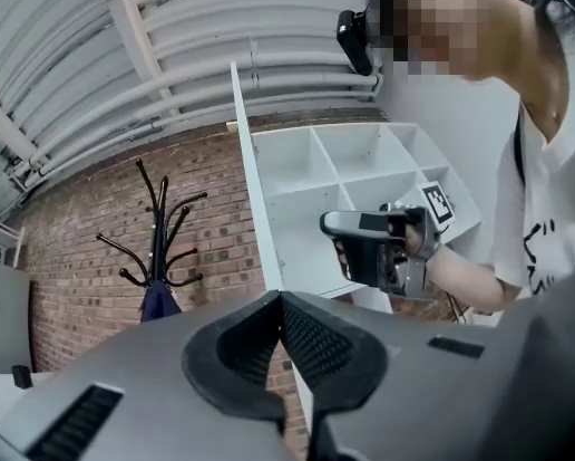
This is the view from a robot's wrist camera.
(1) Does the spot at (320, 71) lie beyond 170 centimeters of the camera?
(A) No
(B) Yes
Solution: (A) No
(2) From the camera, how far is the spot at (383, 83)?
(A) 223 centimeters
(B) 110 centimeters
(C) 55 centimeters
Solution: (B) 110 centimeters
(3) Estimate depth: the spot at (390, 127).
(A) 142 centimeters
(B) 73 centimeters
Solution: (B) 73 centimeters
